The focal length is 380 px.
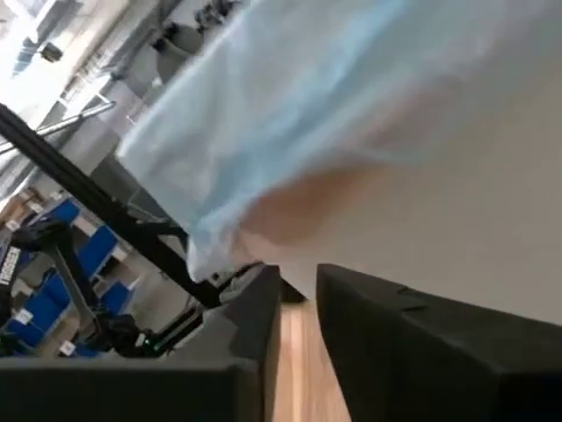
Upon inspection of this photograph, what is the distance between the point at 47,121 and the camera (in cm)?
431.4

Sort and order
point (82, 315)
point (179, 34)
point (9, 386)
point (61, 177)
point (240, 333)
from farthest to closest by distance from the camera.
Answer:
point (82, 315) → point (61, 177) → point (179, 34) → point (240, 333) → point (9, 386)

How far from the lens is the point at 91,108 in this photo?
4.750 m

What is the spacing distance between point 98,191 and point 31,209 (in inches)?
153.25

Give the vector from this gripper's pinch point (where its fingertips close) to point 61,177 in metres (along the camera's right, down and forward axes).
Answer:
(-0.387, -0.077, 0.527)

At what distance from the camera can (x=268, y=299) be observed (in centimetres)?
8.2

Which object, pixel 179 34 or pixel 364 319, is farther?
pixel 179 34

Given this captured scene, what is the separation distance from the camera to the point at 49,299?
10.983ft

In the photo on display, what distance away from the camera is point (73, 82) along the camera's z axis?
4358 millimetres

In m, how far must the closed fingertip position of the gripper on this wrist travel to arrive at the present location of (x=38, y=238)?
0.848

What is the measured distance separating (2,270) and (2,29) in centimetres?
391.0

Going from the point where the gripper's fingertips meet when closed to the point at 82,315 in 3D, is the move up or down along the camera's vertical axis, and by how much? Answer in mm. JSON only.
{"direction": "down", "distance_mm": 200}

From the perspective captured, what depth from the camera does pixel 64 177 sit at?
0.638 meters

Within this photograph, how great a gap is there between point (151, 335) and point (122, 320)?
0.287 feet

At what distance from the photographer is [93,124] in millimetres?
4792

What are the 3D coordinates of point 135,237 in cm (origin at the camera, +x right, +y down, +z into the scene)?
(-26.8, 4.8, 68.2)

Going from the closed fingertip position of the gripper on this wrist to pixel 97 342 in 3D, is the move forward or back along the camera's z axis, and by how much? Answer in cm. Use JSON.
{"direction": "forward", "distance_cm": 66.1}

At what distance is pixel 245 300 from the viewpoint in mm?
81

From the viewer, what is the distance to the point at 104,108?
479.5cm

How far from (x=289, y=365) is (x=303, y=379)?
0.042 meters

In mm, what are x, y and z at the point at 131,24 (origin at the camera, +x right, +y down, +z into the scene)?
(-1773, -2217, 4388)

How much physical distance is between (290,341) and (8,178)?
462.6 cm

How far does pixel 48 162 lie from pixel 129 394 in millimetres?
714

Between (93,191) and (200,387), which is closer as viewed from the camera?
(200,387)

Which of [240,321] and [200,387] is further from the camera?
[240,321]

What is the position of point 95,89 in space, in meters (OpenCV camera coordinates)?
(-2.267, -1.481, 4.493)

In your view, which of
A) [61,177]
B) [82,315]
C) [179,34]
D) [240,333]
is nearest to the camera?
[240,333]
